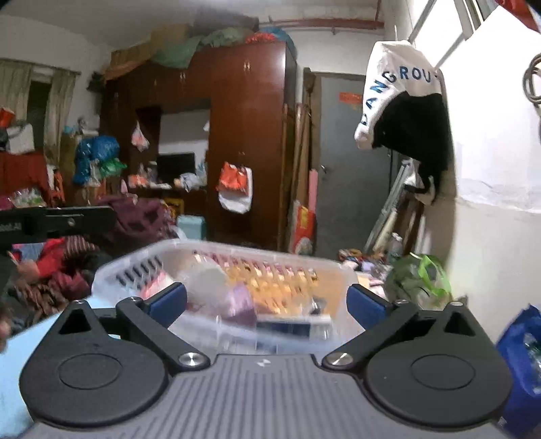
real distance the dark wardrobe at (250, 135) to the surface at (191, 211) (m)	1.06
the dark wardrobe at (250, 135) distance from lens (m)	2.35
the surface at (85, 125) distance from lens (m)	2.83
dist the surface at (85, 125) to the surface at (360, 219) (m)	3.99
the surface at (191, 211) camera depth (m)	2.72
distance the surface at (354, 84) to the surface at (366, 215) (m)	1.41
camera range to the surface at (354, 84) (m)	2.25
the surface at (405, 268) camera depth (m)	0.75
